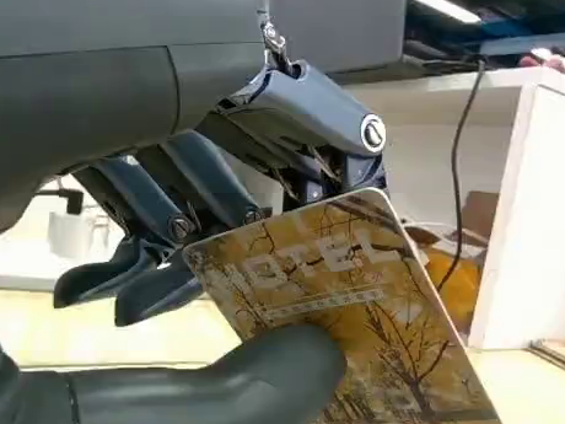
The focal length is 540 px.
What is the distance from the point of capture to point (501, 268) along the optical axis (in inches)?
19.02

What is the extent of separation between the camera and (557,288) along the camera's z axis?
519 mm

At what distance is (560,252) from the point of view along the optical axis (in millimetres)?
513

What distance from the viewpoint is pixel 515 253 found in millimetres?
487

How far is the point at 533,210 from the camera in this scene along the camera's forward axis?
1.602 ft

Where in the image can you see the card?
(366,331)
